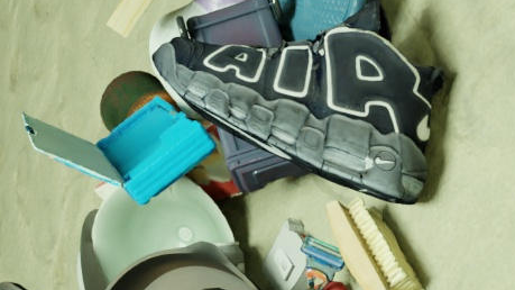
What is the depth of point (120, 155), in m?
0.975
